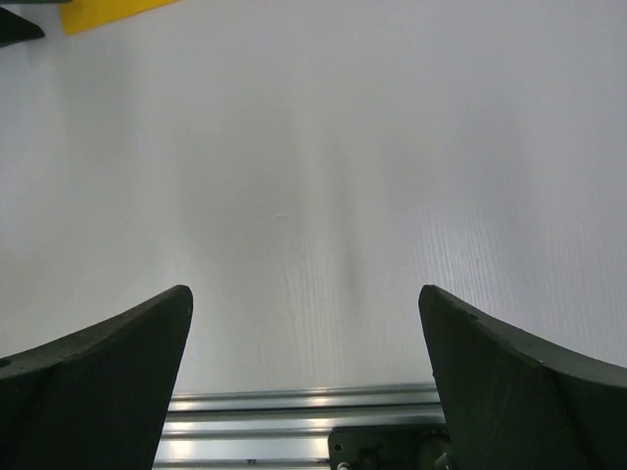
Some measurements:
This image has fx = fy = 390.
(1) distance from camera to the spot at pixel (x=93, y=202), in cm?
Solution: Approximately 41.7 cm
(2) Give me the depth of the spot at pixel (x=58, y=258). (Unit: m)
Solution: Approximately 0.424 m
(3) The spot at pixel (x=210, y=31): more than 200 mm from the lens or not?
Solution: Yes
